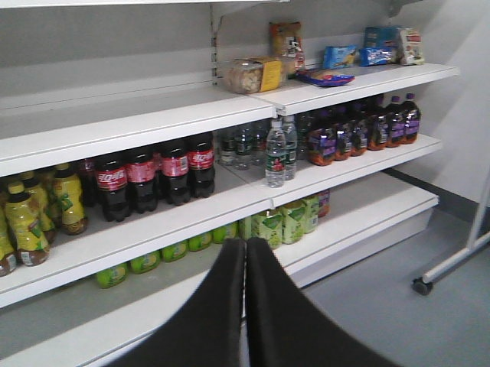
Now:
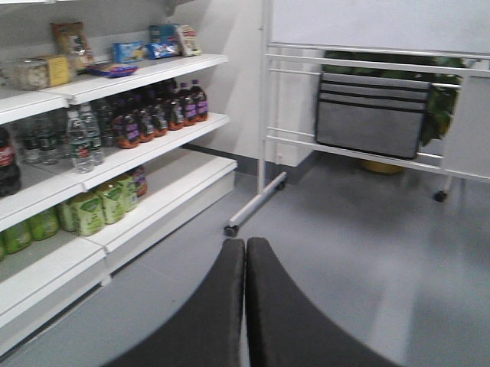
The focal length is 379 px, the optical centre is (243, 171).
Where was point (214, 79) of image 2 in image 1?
[430, 93]
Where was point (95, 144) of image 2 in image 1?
[290, 158]
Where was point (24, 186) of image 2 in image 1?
[216, 190]
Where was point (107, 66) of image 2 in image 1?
[319, 73]
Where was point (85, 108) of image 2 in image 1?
[288, 118]
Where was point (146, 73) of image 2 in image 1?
[361, 84]
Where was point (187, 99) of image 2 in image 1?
[396, 116]
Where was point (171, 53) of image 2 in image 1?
[387, 60]
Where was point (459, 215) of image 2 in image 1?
out of view
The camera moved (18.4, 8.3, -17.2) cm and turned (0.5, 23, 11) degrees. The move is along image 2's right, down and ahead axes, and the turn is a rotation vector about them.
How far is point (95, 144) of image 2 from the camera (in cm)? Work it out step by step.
Match in image 1: (290, 158)
Lens distortion: small
With the camera's turn undone = (290, 158) rotated by (-0.5, -23, -11) degrees = (133, 167)
Disparity in x = 133 - 95 = 38 px
Pixels from centre = 133 - 243 = -110 px
Depth = (focal length * move right - pixels from centre * move ahead) / disparity = (379 * 18.4 - (-110) * (-17.2)) / 38 = (6973.6 - 1892) / 38 = 5081.6 / 38 = 133.7 cm
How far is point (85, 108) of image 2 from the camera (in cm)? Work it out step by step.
Match in image 1: (288, 118)
Lens distortion: small
With the camera's turn undone = (288, 118) rotated by (-0.5, -23, -11) degrees = (122, 127)
Disparity in x = 122 - 85 = 37 px
Pixels from centre = 122 - 243 = -121 px
Depth = (focal length * move right - pixels from centre * move ahead) / disparity = (379 * 18.4 - (-121) * (-17.2)) / 37 = (6973.6 - 2081.2) / 37 = 4892.4 / 37 = 132.2 cm
